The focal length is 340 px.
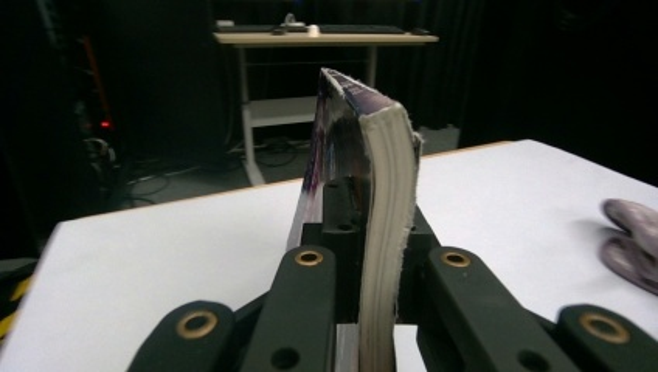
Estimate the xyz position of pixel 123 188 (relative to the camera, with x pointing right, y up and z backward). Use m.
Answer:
(-0.948, -0.008, -1.541)

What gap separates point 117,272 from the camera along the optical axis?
1.059 ft

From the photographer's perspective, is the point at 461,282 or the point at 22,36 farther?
the point at 22,36

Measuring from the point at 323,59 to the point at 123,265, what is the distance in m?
1.727

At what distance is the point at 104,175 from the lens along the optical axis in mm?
1472

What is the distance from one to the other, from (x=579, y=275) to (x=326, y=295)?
38.1 centimetres

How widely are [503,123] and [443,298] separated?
4.806ft

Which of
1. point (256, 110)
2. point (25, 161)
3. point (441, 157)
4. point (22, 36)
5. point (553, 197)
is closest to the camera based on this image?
point (553, 197)

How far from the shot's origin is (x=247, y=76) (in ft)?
5.768

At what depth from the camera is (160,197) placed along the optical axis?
161.2 cm

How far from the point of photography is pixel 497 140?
138.5cm

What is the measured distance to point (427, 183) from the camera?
49.7 cm

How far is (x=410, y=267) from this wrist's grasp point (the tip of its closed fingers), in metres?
0.036

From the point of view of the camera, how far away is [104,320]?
275mm

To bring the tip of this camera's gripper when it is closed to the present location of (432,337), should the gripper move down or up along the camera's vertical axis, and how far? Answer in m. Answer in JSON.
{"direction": "down", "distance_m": 0.026}

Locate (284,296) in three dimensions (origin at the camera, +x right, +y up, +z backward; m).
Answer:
(-0.008, -0.020, -0.062)

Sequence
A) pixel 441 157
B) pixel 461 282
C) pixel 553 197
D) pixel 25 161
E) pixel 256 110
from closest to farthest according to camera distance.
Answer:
1. pixel 461 282
2. pixel 553 197
3. pixel 441 157
4. pixel 25 161
5. pixel 256 110

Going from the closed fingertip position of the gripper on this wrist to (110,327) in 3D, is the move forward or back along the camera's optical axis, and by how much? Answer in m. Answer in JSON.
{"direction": "forward", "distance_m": 0.156}

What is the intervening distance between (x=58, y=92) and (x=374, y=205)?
1365mm

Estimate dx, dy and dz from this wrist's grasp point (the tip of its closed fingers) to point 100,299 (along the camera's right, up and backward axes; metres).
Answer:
(-0.211, -0.092, -0.179)

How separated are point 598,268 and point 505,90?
113.9 centimetres

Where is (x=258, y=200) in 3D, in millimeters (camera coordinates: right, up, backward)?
(-93, -19, -442)

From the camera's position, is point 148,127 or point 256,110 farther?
point 256,110

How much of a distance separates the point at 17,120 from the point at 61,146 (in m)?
0.131

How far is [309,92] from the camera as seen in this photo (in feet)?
6.314

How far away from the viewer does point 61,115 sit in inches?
42.97

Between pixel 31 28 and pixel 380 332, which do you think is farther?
pixel 31 28
